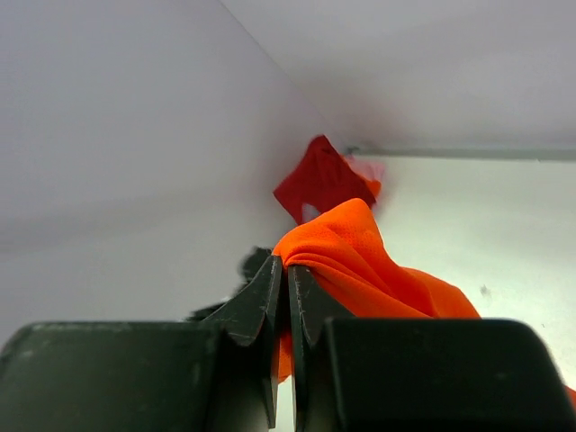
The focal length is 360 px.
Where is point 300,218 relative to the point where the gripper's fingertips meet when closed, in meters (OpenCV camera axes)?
(0.035, -0.012, 0.661)

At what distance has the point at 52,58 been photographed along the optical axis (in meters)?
0.609

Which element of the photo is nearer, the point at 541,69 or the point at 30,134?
the point at 541,69

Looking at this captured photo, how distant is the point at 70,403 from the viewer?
0.029 metres

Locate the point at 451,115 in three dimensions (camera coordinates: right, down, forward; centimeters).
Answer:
(32.6, -19.4, 69.0)

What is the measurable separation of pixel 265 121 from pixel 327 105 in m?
0.168

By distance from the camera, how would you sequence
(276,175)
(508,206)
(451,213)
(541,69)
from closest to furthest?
(541,69) → (508,206) → (451,213) → (276,175)

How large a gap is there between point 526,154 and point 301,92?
523 mm

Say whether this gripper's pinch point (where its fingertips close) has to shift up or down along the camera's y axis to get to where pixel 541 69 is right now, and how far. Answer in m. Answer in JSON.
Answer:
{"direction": "up", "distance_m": 0.230}

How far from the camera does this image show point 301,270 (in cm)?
12.1

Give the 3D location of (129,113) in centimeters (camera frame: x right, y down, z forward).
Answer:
(-30.7, -19.8, 69.4)

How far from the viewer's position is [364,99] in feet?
2.621

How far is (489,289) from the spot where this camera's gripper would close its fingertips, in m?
0.522

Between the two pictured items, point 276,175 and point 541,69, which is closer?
point 541,69

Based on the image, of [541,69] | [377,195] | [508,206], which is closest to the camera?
[541,69]

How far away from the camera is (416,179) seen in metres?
0.779

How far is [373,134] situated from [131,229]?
61.6 centimetres

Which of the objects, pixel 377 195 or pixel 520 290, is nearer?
pixel 520 290

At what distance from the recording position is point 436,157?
0.778m

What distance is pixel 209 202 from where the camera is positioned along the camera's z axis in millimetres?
822

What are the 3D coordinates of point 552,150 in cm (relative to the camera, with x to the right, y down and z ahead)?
(46.6, -11.1, 61.1)

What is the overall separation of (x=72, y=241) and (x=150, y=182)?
7.34 inches

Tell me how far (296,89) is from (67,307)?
27.97 inches

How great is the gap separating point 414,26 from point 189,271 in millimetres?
662

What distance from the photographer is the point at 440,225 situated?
67.3 cm

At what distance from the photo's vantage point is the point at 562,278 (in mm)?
493

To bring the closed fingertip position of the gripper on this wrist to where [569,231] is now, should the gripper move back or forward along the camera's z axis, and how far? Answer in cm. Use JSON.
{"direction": "forward", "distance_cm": 37.2}
